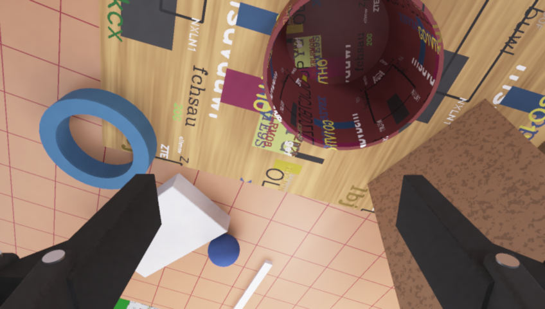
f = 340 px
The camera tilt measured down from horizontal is 55 deg.
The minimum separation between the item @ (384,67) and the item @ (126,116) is 14.9 centimetres.
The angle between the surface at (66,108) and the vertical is 90 deg.
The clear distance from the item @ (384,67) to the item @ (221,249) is 21.1 centimetres.
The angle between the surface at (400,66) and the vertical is 8 deg.
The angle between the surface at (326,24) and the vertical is 90 deg.
